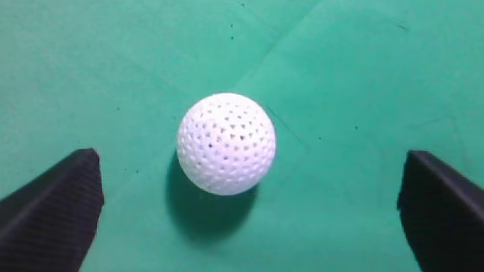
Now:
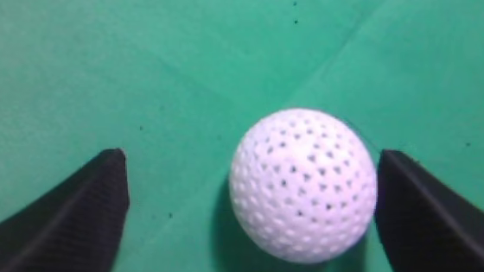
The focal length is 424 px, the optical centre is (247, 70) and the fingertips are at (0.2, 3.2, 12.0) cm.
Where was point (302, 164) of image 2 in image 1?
[221, 122]
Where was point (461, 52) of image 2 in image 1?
[352, 62]
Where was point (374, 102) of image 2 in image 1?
[289, 95]
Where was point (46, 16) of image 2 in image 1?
[53, 31]
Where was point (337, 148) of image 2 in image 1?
[245, 114]
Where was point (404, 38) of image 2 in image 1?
[310, 51]
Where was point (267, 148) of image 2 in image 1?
[200, 115]
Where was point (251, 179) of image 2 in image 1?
[188, 134]
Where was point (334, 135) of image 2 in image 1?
[245, 106]
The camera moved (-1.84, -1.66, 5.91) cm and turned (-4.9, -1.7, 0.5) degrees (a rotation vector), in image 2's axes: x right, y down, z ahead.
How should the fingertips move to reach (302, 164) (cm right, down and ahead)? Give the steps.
In image 1: (221, 122)
Lens distortion: small
Without the rotation = (221, 122) rotated by (4.9, 1.7, -0.5) degrees = (234, 86)
Shift in y = 86 - 164 = -78 px
Pixels from centre = 86 - 70 = 16 px
Depth = (focal length · move down - pixels from centre · move ahead) / shift = (424 · (-1.66) - 16 · 5.91) / (-78) = (-703.84 - 94.56) / (-78) = -798.4 / (-78) = 10.2 cm
Right of the camera = (x - centre x) · depth / focal length = (302 - 247) · 10.2 / 424 = 1.3 cm
Down from the camera = (y - centre y) · depth / focal length = (164 - 70) · 10.2 / 424 = 2.3 cm
Offset = (right, down, depth) - fingertips = (1.3, 2.3, 10.2) - (0.2, 3.2, 12.0) = (1.1, -0.9, -1.8) cm
Would closing now pinch that exact spot? maybe
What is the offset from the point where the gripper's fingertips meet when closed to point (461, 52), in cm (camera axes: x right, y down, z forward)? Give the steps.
In image 1: (352, 62)
Lens distortion: small
Without the rotation = (352, 62) rotated by (4.9, 1.7, -0.5) degrees = (366, 24)
Shift in x = 366 - 461 = -95 px
Pixels from centre = 366 - 247 = 119 px
Depth = (focal length · move right - pixels from centre · move ahead) / shift = (424 · (-1.84) - 119 · 5.91) / (-95) = (-780.16 - 703.29) / (-95) = -1483.45 / (-95) = 15.6 cm
Right of the camera = (x - centre x) · depth / focal length = (461 - 247) · 15.6 / 424 = 7.9 cm
Down from the camera = (y - centre y) · depth / focal length = (52 - 70) · 15.6 / 424 = -0.7 cm
Offset = (right, down, depth) - fingertips = (7.9, -0.7, 15.6) - (0.2, 3.2, 12.0) = (7.7, -3.9, 3.6) cm
Would closing now pinch that exact spot? no
